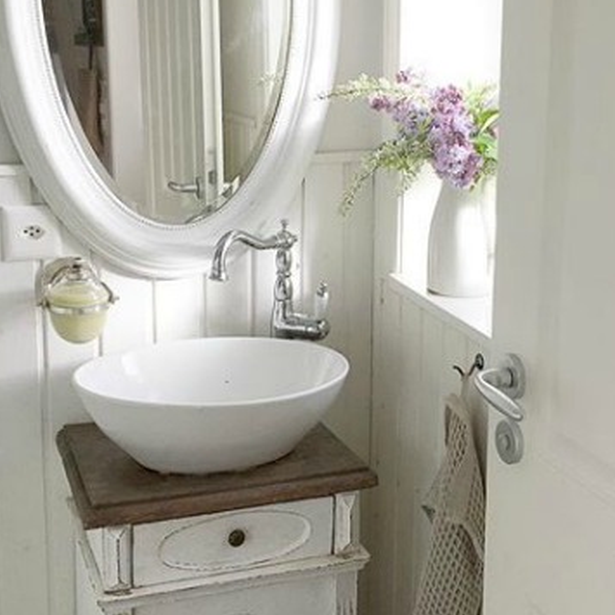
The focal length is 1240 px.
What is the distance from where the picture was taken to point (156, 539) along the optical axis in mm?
1780

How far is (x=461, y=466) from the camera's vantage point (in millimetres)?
1679

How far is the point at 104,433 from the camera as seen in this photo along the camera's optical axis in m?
1.89

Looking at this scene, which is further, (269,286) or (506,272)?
(269,286)

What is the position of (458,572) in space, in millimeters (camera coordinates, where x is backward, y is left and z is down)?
(-1683, -206, 363)

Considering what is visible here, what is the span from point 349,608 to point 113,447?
442 mm

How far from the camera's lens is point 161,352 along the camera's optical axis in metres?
2.04

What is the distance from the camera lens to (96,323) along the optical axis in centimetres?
195

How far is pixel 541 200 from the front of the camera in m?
1.23

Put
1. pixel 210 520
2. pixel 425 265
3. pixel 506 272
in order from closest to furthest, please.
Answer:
pixel 506 272 < pixel 210 520 < pixel 425 265

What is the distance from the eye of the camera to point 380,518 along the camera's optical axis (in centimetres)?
224

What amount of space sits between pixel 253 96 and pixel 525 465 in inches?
38.8

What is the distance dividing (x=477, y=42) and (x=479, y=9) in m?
0.06

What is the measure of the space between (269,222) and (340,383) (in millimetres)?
379

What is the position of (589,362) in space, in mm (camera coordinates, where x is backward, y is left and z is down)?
(-1165, -269, 53)

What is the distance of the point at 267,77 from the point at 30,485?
78cm

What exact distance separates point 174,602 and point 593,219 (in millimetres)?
963

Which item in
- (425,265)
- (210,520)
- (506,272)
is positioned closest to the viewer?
(506,272)

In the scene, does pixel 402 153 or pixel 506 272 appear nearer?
pixel 506 272

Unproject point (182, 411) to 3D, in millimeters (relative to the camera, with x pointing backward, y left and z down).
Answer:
(-1705, 170, 142)

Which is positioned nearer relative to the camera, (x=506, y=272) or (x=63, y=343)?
(x=506, y=272)

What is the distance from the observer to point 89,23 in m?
1.94

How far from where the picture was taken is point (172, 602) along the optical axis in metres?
1.81
